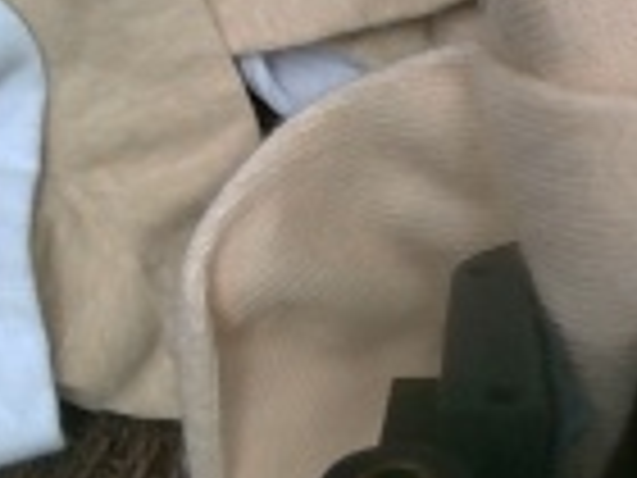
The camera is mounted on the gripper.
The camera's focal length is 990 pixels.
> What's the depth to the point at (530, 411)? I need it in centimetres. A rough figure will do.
About 8 centimeters.
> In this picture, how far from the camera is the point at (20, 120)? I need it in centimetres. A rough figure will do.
Roughly 25 centimeters.
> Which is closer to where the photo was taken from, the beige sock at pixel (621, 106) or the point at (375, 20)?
The beige sock at pixel (621, 106) is nearer the lens.
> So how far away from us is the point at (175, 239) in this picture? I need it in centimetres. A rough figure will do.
25 centimeters or so.
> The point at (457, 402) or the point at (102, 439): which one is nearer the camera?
That's the point at (457, 402).
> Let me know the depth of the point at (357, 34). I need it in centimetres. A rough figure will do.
25 centimeters, roughly.
